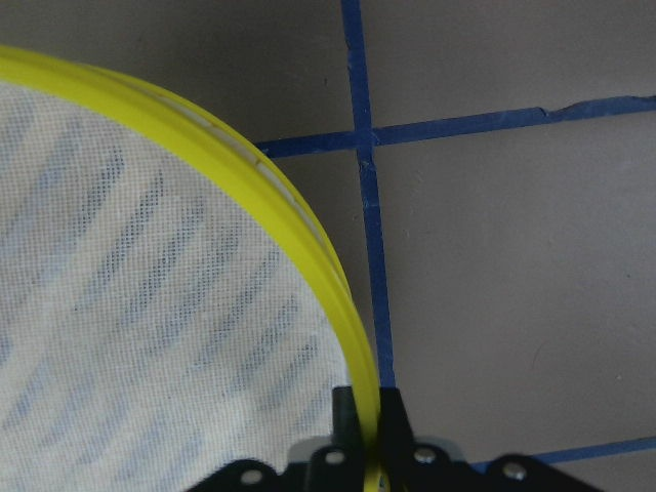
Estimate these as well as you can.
Q: Measure how far the spot at (147, 275) and the spot at (498, 192) are from each other. Answer in cm. Format: JSON
A: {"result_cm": 20.7}
Q: Measure how far the spot at (8, 153) and the spot at (42, 187) are from each other. Answer in cm. Format: JSON
A: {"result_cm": 1.3}
Q: Measure how far the spot at (571, 332) and the spot at (343, 17) are from each other. Answer in cm. Format: JSON
A: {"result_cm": 23.8}
Q: the depth at the spot at (8, 153) in cm? Format: JSON
A: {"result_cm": 14.3}
Q: From where the camera stands, is the spot at (343, 17) or the spot at (42, 187) closer? Format: JSON
A: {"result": "spot at (42, 187)"}
Q: For my depth test, please say which of the spot at (571, 332) and the spot at (147, 275) is the farther object. Format: JSON
A: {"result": "spot at (571, 332)"}
